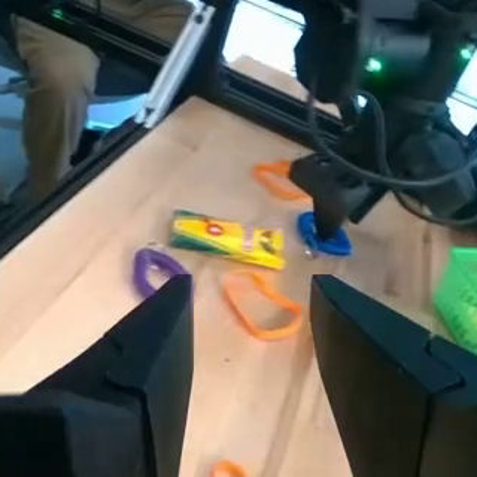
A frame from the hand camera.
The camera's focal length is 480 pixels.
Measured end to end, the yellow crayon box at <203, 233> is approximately 9cm.
